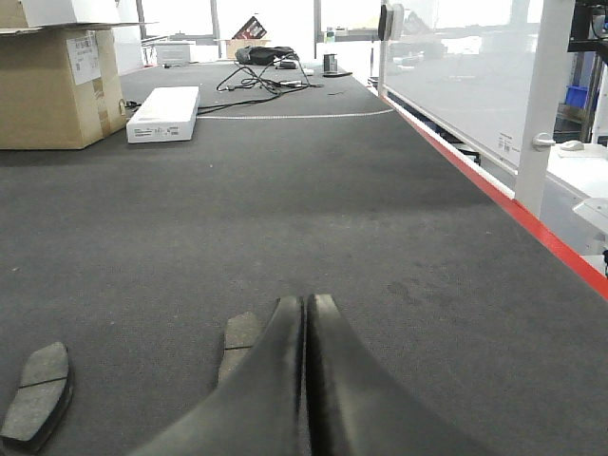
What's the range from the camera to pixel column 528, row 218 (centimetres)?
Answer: Around 63.3 cm.
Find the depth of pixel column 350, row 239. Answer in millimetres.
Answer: Around 588 mm.
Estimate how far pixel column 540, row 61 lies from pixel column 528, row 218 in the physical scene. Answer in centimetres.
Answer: Around 21.6 cm.
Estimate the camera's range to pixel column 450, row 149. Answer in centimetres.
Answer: Around 97.2 cm.
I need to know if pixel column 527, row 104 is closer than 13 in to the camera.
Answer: No.
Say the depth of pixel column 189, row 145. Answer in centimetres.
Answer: Around 105.5 cm.
